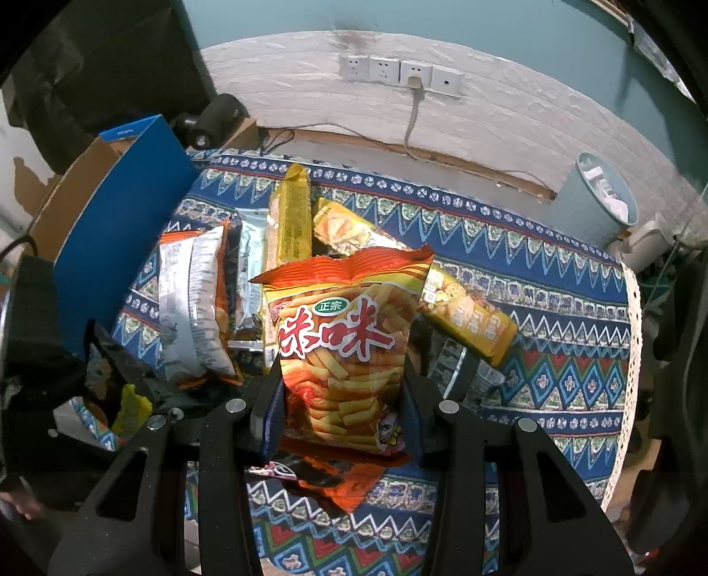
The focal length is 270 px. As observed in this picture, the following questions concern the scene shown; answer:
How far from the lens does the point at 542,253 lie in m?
0.233

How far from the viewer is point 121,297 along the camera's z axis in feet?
0.811

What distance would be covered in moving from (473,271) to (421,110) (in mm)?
647

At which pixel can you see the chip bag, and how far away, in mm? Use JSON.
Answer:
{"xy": [345, 346], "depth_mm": 88}

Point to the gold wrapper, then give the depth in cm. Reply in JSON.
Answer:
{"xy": [291, 217], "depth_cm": 23.0}

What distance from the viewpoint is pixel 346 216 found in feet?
0.806

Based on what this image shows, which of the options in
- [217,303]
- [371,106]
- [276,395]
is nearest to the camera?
[276,395]

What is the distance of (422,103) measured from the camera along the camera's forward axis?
2.054 ft

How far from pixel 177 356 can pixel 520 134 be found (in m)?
0.901

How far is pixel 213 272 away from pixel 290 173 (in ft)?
0.397

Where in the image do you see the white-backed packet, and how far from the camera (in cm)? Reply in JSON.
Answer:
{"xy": [194, 301], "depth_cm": 20.3}

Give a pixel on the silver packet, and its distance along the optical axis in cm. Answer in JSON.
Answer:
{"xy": [252, 265], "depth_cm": 23.7}

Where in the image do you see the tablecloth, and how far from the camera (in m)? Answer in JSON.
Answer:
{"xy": [552, 319], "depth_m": 0.217}

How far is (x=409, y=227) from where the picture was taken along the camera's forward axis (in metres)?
0.264

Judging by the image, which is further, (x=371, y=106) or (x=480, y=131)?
(x=371, y=106)

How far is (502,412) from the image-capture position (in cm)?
20.0

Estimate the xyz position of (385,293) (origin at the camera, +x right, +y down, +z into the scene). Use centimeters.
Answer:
(1.4, 0.2, 9.3)

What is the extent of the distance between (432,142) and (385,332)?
846mm

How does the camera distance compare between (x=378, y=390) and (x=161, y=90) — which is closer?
(x=378, y=390)

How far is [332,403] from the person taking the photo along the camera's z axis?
0.289 feet

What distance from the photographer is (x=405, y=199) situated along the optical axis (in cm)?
26.5

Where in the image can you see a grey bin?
[602, 190]

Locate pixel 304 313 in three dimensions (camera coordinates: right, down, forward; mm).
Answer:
(-14, 9, 97)
